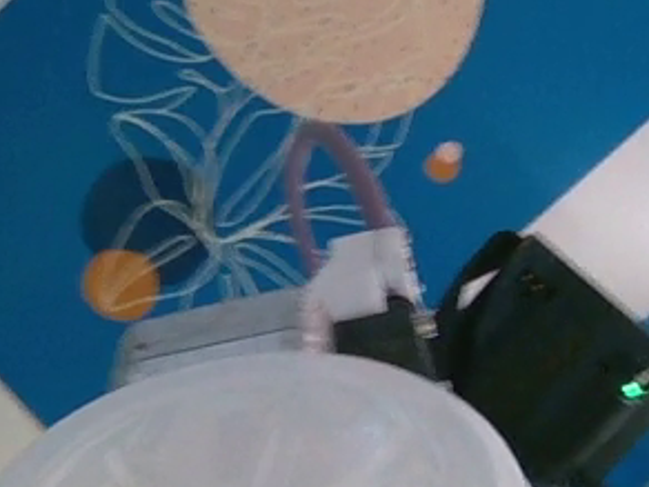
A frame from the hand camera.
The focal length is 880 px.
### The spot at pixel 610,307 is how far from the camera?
approx. 23.4 cm

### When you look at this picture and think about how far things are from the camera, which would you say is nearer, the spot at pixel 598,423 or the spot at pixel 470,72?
the spot at pixel 598,423

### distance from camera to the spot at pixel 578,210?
approx. 71.7 cm

